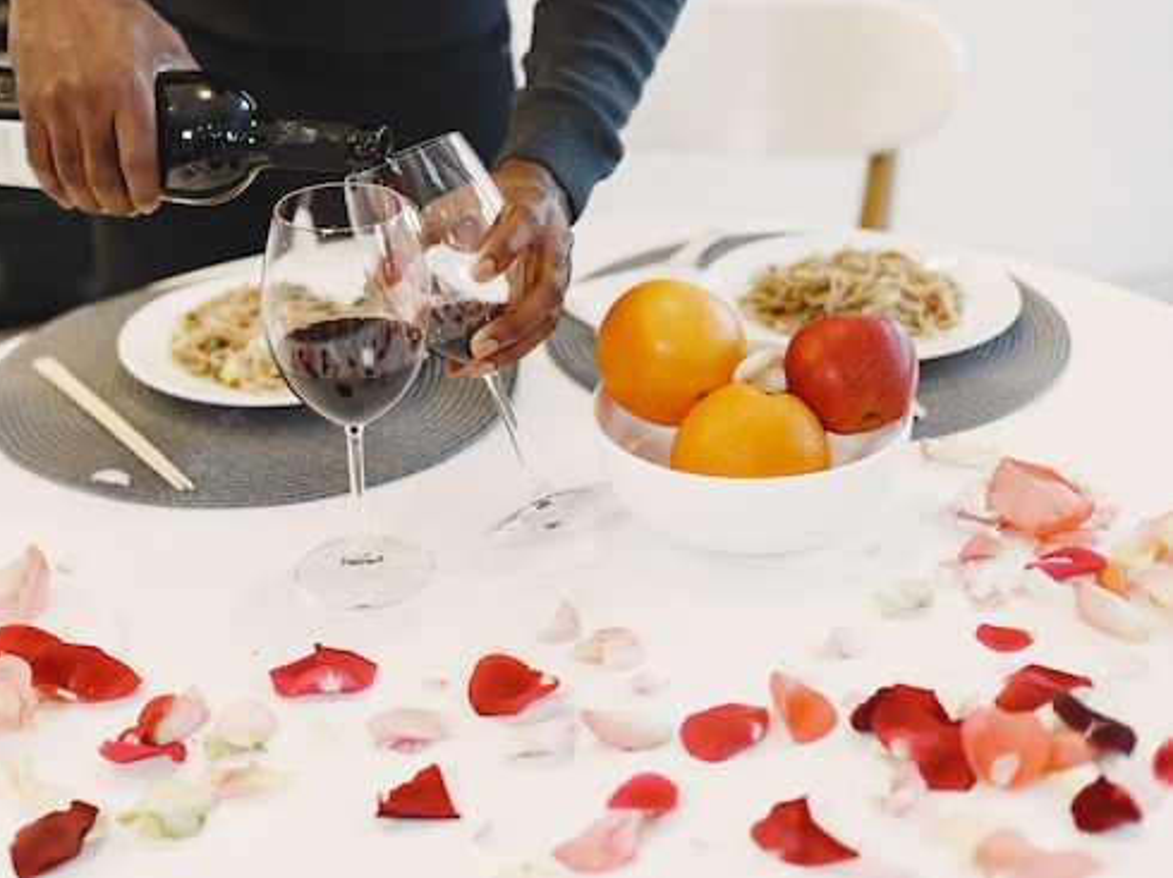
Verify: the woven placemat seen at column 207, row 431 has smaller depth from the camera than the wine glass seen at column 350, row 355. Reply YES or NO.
NO.
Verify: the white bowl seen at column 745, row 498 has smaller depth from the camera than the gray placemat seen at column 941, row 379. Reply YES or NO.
YES.
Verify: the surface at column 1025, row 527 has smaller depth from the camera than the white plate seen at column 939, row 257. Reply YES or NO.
YES.
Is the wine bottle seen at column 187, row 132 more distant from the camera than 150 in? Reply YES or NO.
NO.
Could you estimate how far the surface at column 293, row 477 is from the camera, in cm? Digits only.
165
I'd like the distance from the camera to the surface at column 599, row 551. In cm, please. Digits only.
155
